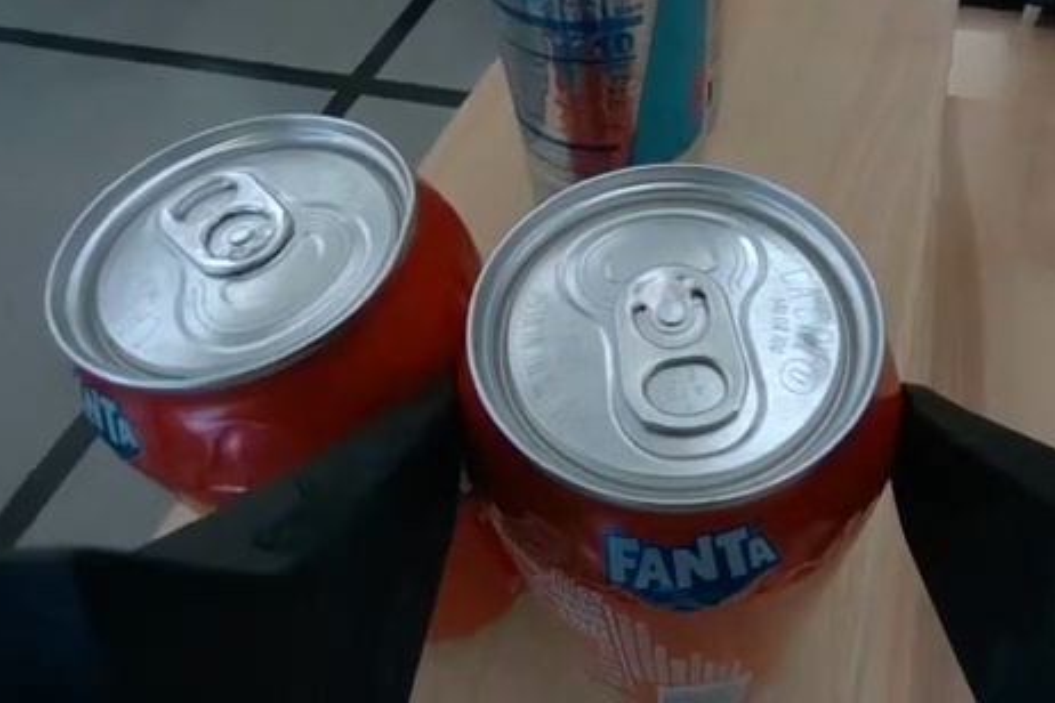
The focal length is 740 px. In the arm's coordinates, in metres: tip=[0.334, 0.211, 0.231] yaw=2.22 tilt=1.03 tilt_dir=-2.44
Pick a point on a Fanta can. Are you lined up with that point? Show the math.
Fanta can: pixel (677, 396)
Where the gripper would land if it went straight down: (694, 428)
Gap right in the image ≈ -0.003 m
Gap up in the image ≈ -0.007 m (measured in the arm's xy plane; from this camera angle, the point appears above the landing spot)
Image right, in the arm's axes = (cos(yaw), sin(yaw)) = (cos(2.22), sin(2.22)) = (-0.605, 0.797)
Image up, in the arm's axes = (-sin(yaw), cos(yaw)) = (-0.797, -0.605)
Move = gap right · image right + gap up · image up = -0.003 · (-0.605, 0.797) + (-0.007) · (-0.797, -0.605) = (0.007, 0.002) m
Goal = tip + move = (0.334, 0.211) + (0.007, 0.002) = (0.341, 0.213) m
Distance to move = √(0.007² + 0.002²) = 0.007 m
Lined up (within 0.02 m)? 0.007 < 0.02, so yes
